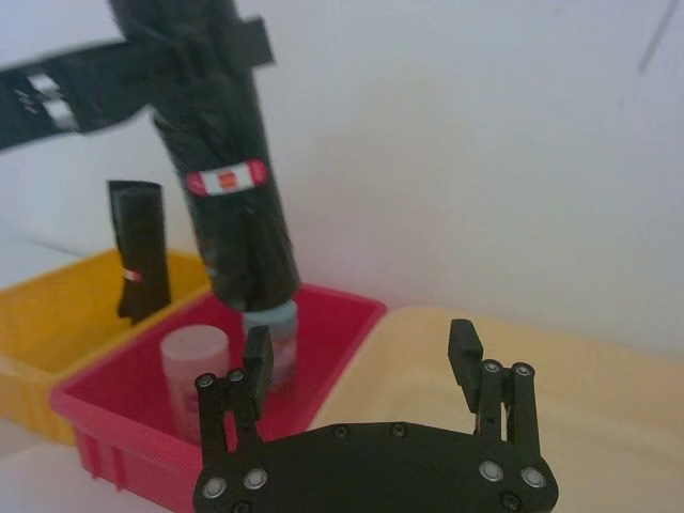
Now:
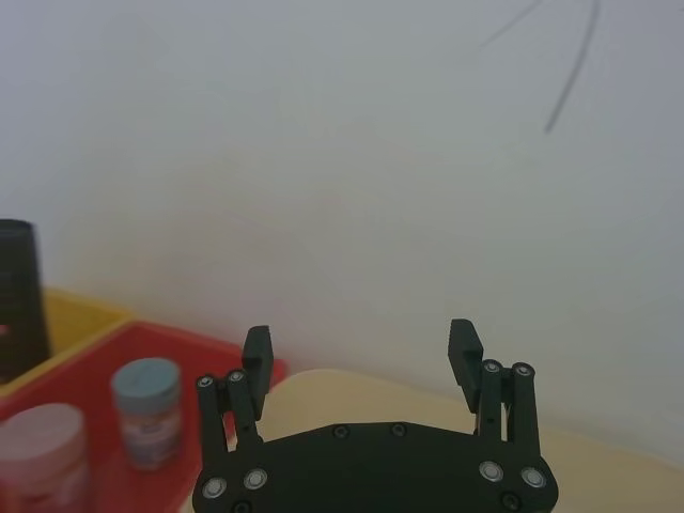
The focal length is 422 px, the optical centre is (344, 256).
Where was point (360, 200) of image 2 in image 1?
[454, 150]
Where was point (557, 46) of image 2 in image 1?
out of view
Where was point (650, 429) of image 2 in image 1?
out of view
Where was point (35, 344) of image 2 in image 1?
[160, 291]
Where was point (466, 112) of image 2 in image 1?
[560, 60]
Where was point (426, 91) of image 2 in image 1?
[521, 43]
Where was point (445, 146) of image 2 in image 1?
[537, 94]
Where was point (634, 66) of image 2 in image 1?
out of view
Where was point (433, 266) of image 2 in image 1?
[522, 209]
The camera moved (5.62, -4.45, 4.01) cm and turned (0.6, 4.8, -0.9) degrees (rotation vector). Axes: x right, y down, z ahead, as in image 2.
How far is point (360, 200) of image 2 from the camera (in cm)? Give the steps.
In image 1: (454, 150)
Lens distortion: small
Without the rotation = (454, 150) rotated by (-0.6, -4.8, 0.9) degrees = (418, 158)
Parallax in x = 418 - 360 = 58 px
Pixels from centre = 418 - 344 = 74 px
Depth = (focal length × move right - pixels from centre × move ahead) / parallax = (422 × 5.62 - 74 × 4.01) / 58 = (2371.64 - 296.74) / 58 = 2074.9 / 58 = 35.8 cm
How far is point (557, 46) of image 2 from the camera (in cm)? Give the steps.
In image 1: out of view, so can't triangulate
Estimated depth ≈ 26.8 cm
